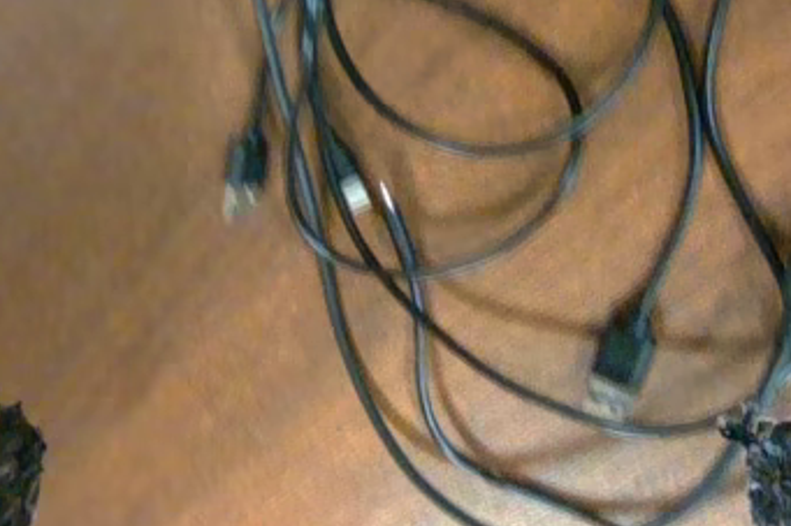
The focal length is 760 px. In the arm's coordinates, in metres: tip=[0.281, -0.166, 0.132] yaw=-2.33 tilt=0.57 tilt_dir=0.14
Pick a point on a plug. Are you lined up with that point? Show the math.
Plug: pixel (625, 346)
Spot straight below the gripper: (623, 261)
Offset right in the picture ≈ 0.002 m
Offset up in the picture ≈ -0.023 m
Picture right, in the arm's axes = (cos(yaw), sin(yaw)) = (cos(-2.33), sin(-2.33)) = (-0.688, -0.725)
Picture up, in the arm's axes = (-sin(yaw), cos(yaw)) = (0.725, -0.688)
Move = offset right * picture right + offset up * picture up = 0.002 * (-0.688, -0.725) + (-0.023) * (0.725, -0.688) = (-0.018, 0.014) m
Goal = tip + move = (0.281, -0.166) + (-0.018, 0.014) = (0.263, -0.152) m
Distance to move = sqrt((-0.018)^2 + 0.014^2) = 0.023 m
Lined up (within 0.02 m)? 0.023 >= 0.02, so no
